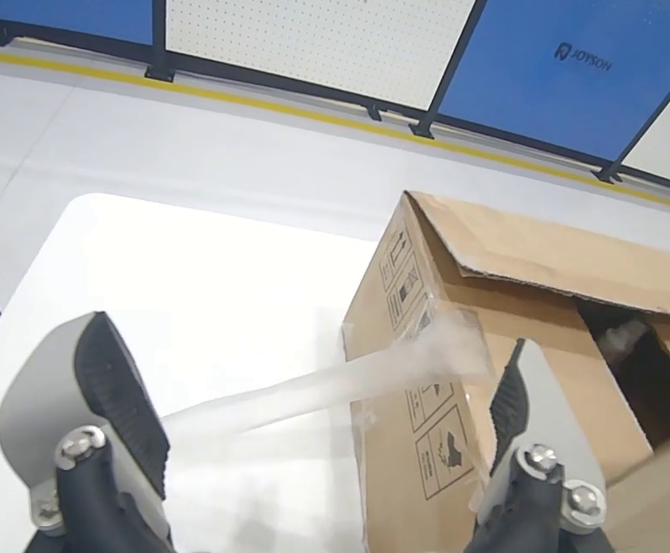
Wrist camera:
is pixel column 377, row 358 behind pixel column 236, row 66 depth-wise
Yes or no? -> No
Please determine how far apart pixel column 581, row 164 and pixel column 377, row 358 are. -> 3.13 metres
Which one's nearer, pixel column 581, row 164 or pixel column 64, row 129? -> Pixel column 64, row 129
please estimate depth for pixel column 358, row 293 -> 0.38 metres
How far from the camera would you say pixel column 19, row 212 is? -> 1.20 metres
How far into the scene is pixel column 34, row 41, counting from the camera? -> 2.03 metres
